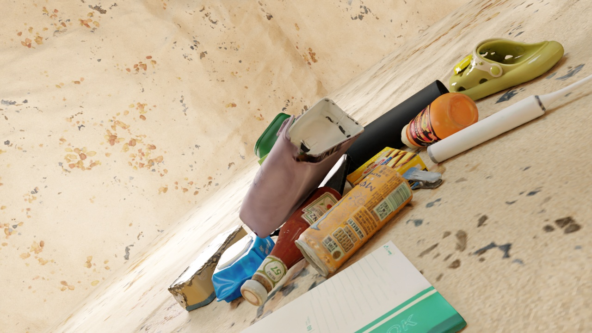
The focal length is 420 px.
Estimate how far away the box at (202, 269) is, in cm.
78.6
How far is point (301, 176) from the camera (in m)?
0.609
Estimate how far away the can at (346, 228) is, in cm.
50.7
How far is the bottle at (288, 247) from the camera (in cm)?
58.2
